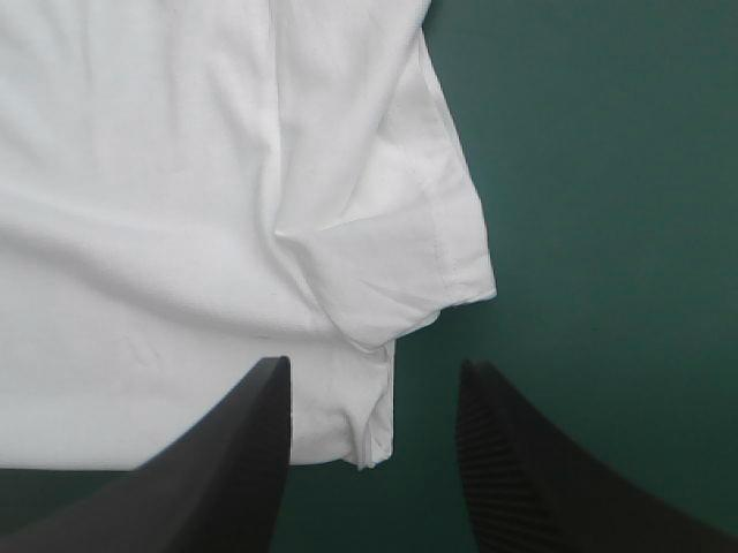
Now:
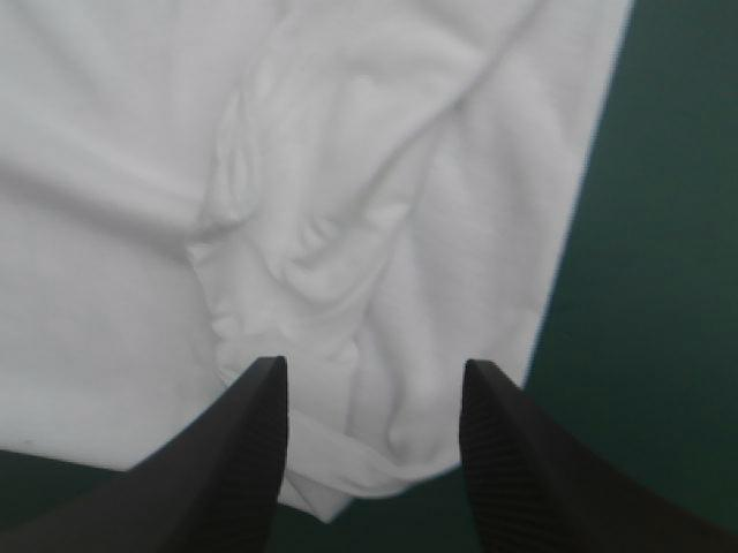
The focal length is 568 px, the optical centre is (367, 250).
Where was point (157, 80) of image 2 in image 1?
[87, 146]
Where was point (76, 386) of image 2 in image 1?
[36, 401]
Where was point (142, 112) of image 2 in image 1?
[77, 171]
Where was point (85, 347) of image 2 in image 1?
[42, 366]
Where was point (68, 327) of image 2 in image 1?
[27, 351]
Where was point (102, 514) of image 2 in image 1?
on the gripper
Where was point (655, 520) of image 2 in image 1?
on the gripper
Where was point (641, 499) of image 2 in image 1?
on the gripper
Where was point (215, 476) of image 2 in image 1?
on the gripper
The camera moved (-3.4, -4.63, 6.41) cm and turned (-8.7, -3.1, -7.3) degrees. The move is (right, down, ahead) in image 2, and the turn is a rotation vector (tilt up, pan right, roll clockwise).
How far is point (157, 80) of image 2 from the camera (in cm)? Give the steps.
Same point in image 1: (87, 146)
Lens distortion: small
Corrected for the turn = (87, 146) rotated by (8.7, 3.1, 7.3) degrees = (134, 23)
Disparity in y = 23 − 80 = -57 px
Pixels from centre = 23 − 250 = -227 px
Depth = (focal length × move down − pixels from centre × move ahead) / disparity = (568 × (-4.63) − (-227) × 6.41) / (-57) = (-2629.84 − (-1455.07)) / (-57) = -1174.77 / (-57) = 20.6 cm
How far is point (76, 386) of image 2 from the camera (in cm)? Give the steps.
Same point in image 1: (36, 401)
Lens distortion: small
Corrected for the turn = (36, 401) rotated by (8.7, 3.1, 7.3) degrees = (72, 270)
Disparity in y = 270 − 386 = -116 px
Pixels from centre = 270 − 250 = 20 px
Depth = (focal length × move down − pixels from centre × move ahead) / disparity = (568 × (-4.63) − 20 × 6.41) / (-116) = (-2629.84 − 128.2) / (-116) = -2758.04 / (-116) = 23.8 cm
